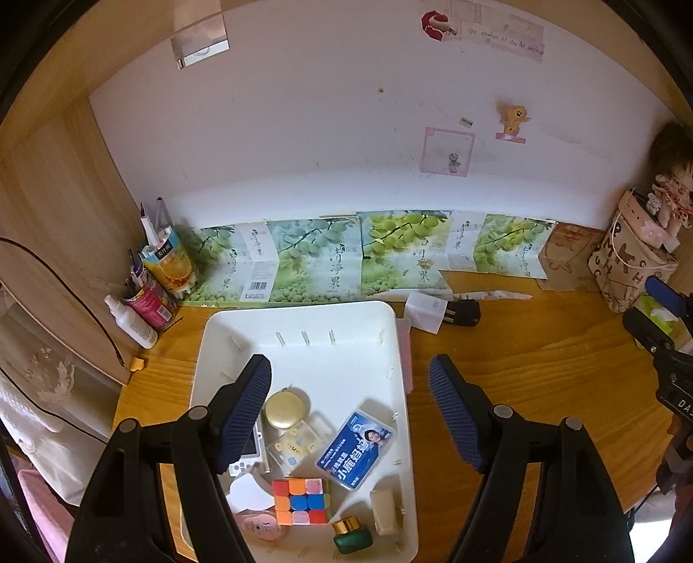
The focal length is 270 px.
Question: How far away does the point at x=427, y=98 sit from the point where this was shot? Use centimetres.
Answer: 25.4

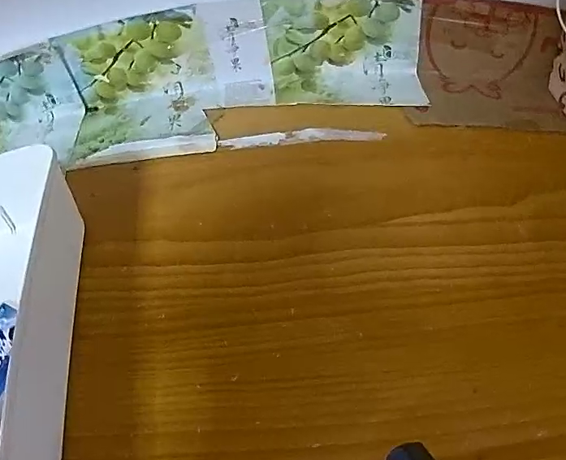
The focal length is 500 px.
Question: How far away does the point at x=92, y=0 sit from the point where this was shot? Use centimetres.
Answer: 42.2

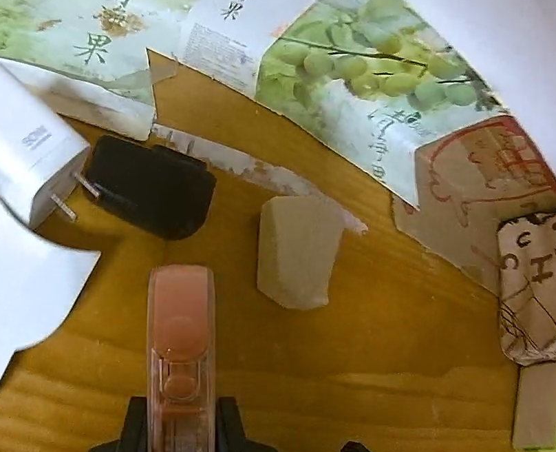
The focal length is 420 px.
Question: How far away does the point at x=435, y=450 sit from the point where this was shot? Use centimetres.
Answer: 28.5

